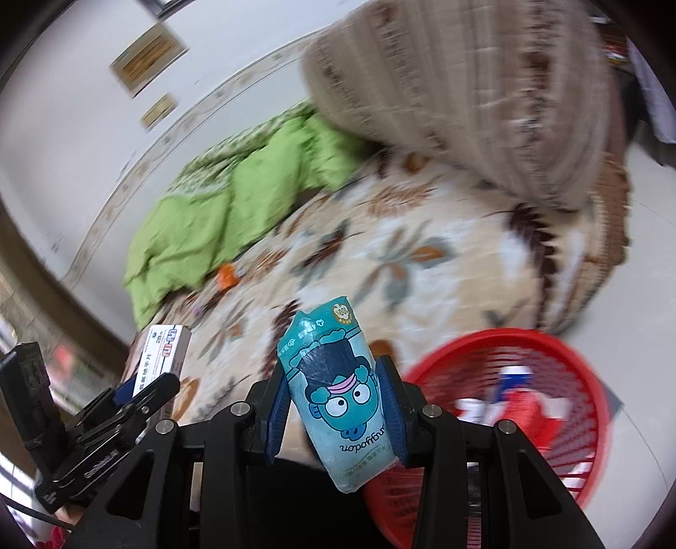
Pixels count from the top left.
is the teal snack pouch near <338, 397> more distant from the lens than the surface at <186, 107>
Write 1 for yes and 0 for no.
0
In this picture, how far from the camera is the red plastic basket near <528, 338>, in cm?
around 17.6 centimetres
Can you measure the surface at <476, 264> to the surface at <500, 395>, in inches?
around 5.9 inches
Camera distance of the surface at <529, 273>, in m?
around 0.232 metres
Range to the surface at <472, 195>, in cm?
around 35.1 centimetres
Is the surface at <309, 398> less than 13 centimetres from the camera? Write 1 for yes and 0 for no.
1
